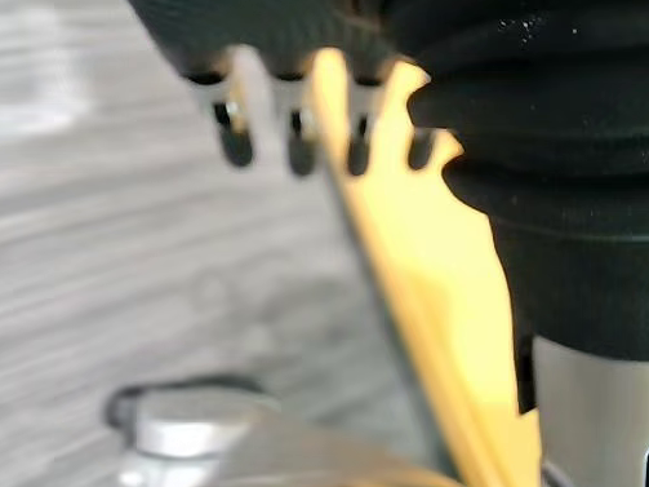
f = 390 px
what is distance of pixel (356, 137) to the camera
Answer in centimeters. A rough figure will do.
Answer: About 17 cm
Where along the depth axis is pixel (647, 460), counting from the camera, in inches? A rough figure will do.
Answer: About 3 in
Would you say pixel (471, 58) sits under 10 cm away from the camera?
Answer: Yes
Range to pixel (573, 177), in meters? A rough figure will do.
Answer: About 0.06 m
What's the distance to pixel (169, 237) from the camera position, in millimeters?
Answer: About 561 mm
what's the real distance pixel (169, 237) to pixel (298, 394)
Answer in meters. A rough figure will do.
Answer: About 0.29 m
